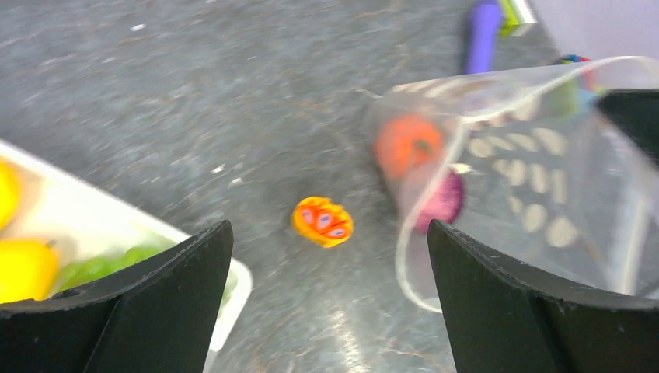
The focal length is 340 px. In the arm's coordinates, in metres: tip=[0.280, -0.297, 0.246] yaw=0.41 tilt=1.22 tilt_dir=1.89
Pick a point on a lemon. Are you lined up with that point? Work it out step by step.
Lemon: at (28, 258)
Going straight down, the gripper lands at: (278, 271)
Gap right in the image ≈ -0.208 m
Gap up in the image ≈ 0.003 m
Image right, in the arm's axes = (cos(yaw), sin(yaw)) = (cos(0.41), sin(0.41)) = (0.917, 0.399)
Image up, in the arm's axes = (-sin(yaw), cos(yaw)) = (-0.399, 0.917)
Move = gap right · image right + gap up · image up = -0.208 · (0.917, 0.399) + 0.003 · (-0.399, 0.917) = (-0.192, -0.080) m
Goal = tip + move = (0.280, -0.297) + (-0.192, -0.080) = (0.088, -0.377) m
Length of the move = √((-0.192)² + (-0.080)²) = 0.208 m
Lined up (within 0.02 m)? 0.208 ≥ 0.02, so no
